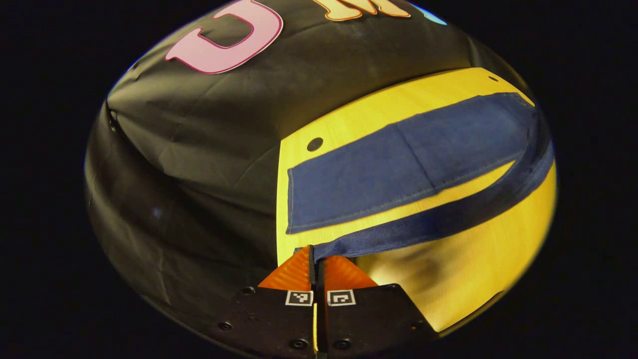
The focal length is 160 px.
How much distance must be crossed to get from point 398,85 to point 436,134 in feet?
1.19

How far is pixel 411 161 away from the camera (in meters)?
0.35

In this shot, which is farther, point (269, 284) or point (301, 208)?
point (301, 208)

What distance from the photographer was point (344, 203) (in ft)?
1.28

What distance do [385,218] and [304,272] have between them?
0.890ft

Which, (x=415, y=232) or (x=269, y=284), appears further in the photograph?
(x=415, y=232)

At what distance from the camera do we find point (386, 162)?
1.258ft

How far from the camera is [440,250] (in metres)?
0.21

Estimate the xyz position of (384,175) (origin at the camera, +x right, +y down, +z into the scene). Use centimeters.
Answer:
(16.3, -1.9, 36.9)

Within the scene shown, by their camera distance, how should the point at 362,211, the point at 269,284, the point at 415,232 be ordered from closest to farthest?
the point at 269,284
the point at 415,232
the point at 362,211

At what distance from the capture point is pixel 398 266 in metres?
0.25

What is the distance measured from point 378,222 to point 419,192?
0.12 m

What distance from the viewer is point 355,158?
448mm

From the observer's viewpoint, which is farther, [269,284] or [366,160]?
[366,160]

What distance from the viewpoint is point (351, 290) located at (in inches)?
2.53

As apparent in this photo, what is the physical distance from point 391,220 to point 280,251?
311 millimetres

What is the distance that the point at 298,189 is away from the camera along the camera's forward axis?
500 millimetres

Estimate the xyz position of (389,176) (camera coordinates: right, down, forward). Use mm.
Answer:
(172, -15, 359)

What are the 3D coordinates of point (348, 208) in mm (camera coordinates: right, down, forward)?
(73, 73, 376)

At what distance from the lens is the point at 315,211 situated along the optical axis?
422 mm

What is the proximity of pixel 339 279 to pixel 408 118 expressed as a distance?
520mm

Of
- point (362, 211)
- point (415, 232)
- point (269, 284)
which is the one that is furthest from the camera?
point (362, 211)

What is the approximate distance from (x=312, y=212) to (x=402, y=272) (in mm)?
285
